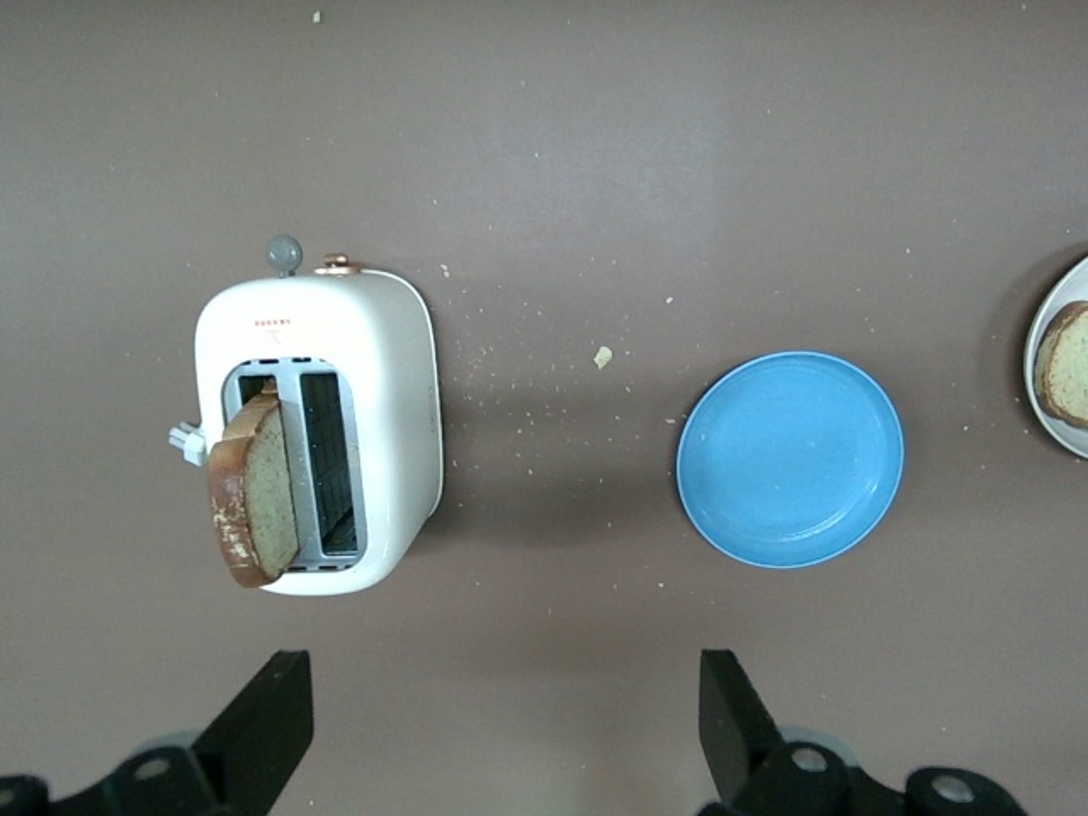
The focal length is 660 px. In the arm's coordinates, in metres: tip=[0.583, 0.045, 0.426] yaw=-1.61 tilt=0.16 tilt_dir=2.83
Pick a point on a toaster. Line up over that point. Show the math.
Toaster: at (325, 434)
Spot straight below the gripper: (558, 367)
Gap right in the picture ≈ -0.165 m
Gap up in the picture ≈ -0.023 m
Picture right, in the arm's axes = (cos(yaw), sin(yaw)) = (cos(-1.61), sin(-1.61)) = (-0.039, -0.999)
Picture up, in the arm's axes = (-sin(yaw), cos(yaw)) = (0.999, -0.039)
Move = gap right × picture right + gap up × picture up = -0.165 × (-0.039, -0.999) + (-0.023) × (0.999, -0.039) = (-0.017, 0.166) m
Goal = tip + move = (0.583, 0.045) + (-0.017, 0.166) = (0.566, 0.211) m
Length of the move = √((-0.017)² + 0.166²) = 0.167 m
Lined up before the move (within 0.02 m)? 0.167 ≥ 0.02, so no
